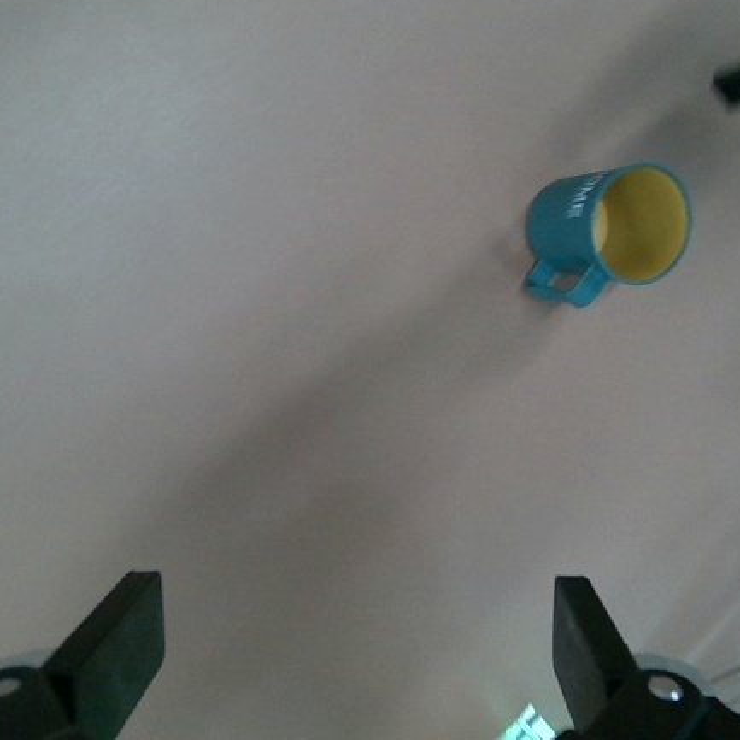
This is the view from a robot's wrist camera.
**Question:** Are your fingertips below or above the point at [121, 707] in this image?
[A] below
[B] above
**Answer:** [B] above

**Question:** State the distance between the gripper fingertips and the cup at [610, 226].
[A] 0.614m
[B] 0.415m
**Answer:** [B] 0.415m

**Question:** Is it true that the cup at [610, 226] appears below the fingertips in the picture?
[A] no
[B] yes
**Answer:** [A] no

